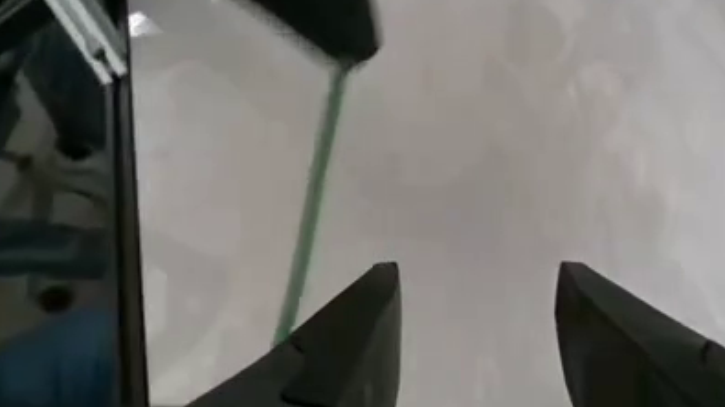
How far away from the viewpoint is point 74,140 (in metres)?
1.480

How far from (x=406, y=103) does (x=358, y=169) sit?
0.037 m

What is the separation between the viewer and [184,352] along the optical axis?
0.278 metres

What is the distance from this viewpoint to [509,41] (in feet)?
0.823

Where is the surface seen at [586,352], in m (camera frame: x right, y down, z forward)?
(0.033, 0.022, 0.085)

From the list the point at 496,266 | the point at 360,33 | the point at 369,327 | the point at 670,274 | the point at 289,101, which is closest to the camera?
the point at 369,327

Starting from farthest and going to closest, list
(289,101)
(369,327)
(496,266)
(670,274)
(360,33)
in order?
1. (289,101)
2. (496,266)
3. (670,274)
4. (360,33)
5. (369,327)

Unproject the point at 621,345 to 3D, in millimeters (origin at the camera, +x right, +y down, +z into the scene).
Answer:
(33, 18, 73)

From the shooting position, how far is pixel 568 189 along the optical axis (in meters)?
0.213

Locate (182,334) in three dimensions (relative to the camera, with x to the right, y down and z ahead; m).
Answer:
(-0.081, 0.060, 0.283)

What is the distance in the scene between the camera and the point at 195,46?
1.197ft

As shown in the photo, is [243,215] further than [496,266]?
Yes

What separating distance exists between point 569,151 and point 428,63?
3.28 inches

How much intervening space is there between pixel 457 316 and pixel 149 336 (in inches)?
6.16

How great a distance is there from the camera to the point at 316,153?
0.931ft

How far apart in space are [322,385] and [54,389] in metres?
0.582

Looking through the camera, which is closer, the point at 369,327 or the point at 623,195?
the point at 369,327

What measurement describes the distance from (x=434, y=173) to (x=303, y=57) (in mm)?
111

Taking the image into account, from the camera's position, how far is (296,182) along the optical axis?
0.283m

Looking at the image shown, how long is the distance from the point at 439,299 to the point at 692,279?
8.8cm

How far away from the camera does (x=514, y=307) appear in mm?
207

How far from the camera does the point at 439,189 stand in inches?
9.49
